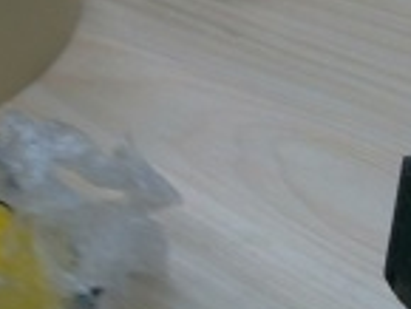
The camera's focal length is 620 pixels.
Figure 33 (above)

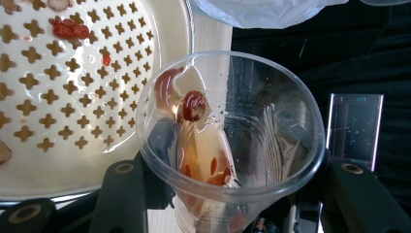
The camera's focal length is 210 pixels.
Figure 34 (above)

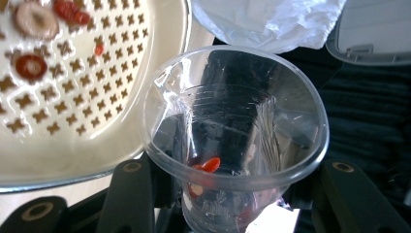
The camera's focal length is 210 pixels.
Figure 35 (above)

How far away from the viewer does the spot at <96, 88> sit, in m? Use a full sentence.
The spot at <96, 88> has a depth from the camera of 0.138 m.

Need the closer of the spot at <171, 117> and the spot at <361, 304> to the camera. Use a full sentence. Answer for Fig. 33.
Weighing the spot at <171, 117> against the spot at <361, 304> for camera distance, the nearer is the spot at <361, 304>.

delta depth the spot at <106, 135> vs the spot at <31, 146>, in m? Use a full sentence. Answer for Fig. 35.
Along the depth axis, the spot at <106, 135> lies beyond the spot at <31, 146> by 0.045 m.

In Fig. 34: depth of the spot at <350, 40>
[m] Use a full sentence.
Looking through the camera, the spot at <350, 40> is about 1.581 m away.

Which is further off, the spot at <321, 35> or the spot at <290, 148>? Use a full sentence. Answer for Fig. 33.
Of the spot at <321, 35> and the spot at <290, 148>, the more distant from the viewpoint is the spot at <321, 35>.

